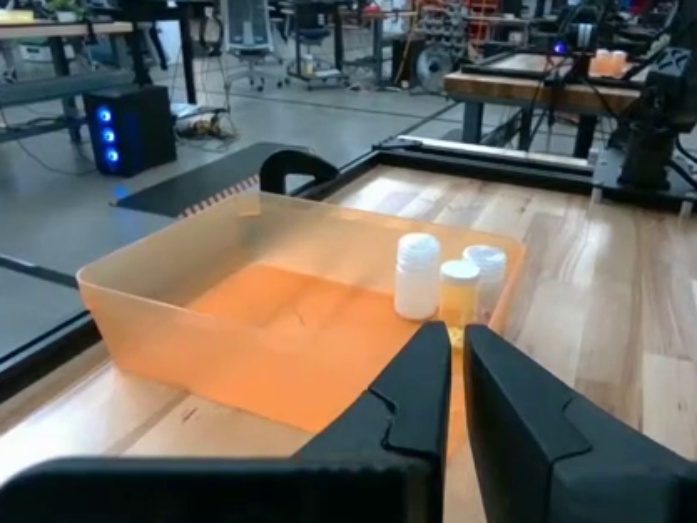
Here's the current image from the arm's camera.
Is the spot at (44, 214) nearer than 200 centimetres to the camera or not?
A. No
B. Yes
A. No

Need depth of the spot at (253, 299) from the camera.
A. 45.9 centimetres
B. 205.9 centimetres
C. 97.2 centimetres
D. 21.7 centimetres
A. 45.9 centimetres

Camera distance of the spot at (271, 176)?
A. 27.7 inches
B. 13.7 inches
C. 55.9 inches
A. 27.7 inches

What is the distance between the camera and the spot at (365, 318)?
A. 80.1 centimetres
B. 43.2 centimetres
B. 43.2 centimetres

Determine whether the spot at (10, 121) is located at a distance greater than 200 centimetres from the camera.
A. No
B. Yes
B. Yes

